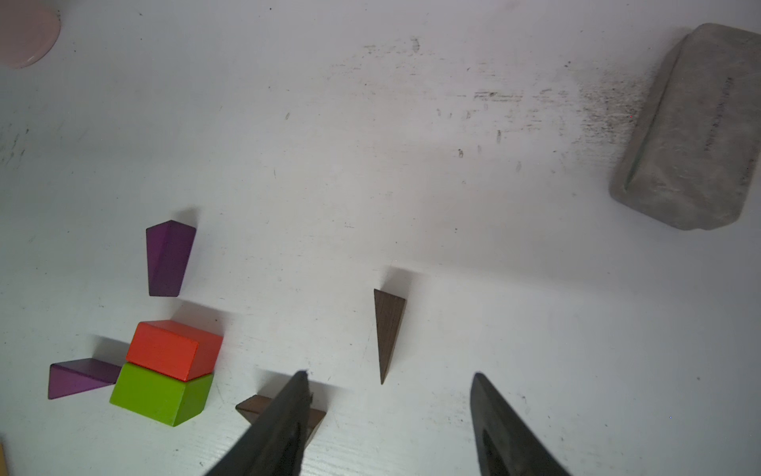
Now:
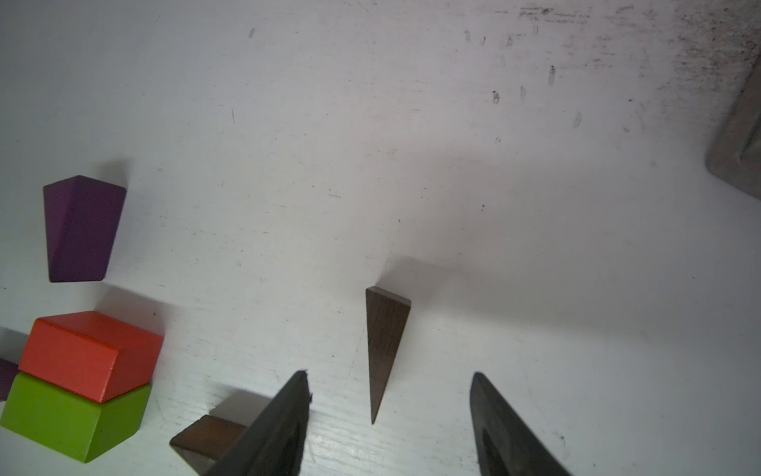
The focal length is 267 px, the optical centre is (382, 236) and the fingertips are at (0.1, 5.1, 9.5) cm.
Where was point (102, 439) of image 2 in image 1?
[184, 410]
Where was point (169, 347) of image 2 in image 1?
[227, 344]
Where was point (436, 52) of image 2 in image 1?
[417, 124]
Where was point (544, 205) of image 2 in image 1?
[499, 226]
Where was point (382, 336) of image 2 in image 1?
[385, 327]
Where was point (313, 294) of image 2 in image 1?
[335, 299]
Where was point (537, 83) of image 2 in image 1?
[488, 143]
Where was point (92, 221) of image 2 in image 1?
[176, 252]
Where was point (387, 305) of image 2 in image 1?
[388, 300]
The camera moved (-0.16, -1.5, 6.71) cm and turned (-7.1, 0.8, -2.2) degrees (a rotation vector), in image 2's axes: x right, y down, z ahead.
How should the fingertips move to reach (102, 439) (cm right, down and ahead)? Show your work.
Match in image 1: (184, 410)
Lens distortion: small
With the camera's turn undone = (184, 410) rotated by (7.1, -0.8, 2.2) degrees = (186, 361)
Parallax in x = 186 - 102 = 84 px
Pixels from centre = 186 - 382 = -196 px
Depth = (focal length * move right - pixels from centre * move ahead) / parallax = (267 * (-0.16) - (-196) * 6.71) / 84 = (-42.72 - (-1315.16)) / 84 = 1272.44 / 84 = 15.1 cm
Right of the camera ~ -15.9 cm
Down from the camera ~ 10.7 cm
From the fingertips = (right, down, depth) - fingertips = (-15.9, 10.7, 15.1) - (0.1, 5.1, 9.5) = (-16.0, 5.6, 5.6) cm
Between the fingers? no
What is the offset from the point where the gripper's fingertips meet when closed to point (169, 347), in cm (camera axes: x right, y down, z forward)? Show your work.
Match in image 1: (227, 344)
Lens distortion: small
With the camera's turn undone = (227, 344) rotated by (7.1, -0.8, 2.2) degrees = (225, 302)
Parallax in x = 225 - 169 = 56 px
Pixels from centre = 225 - 382 = -157 px
Depth = (focal length * move right - pixels from centre * move ahead) / parallax = (267 * (-0.16) - (-157) * 6.71) / 56 = (-42.72 - (-1053.47)) / 56 = 1010.75 / 56 = 18.0 cm
Right of the camera ~ -14.4 cm
Down from the camera ~ 7.0 cm
From the fingertips = (right, down, depth) - fingertips = (-14.4, 7.0, 18.0) - (0.1, 5.1, 9.5) = (-14.5, 1.9, 8.5) cm
Between the fingers? no
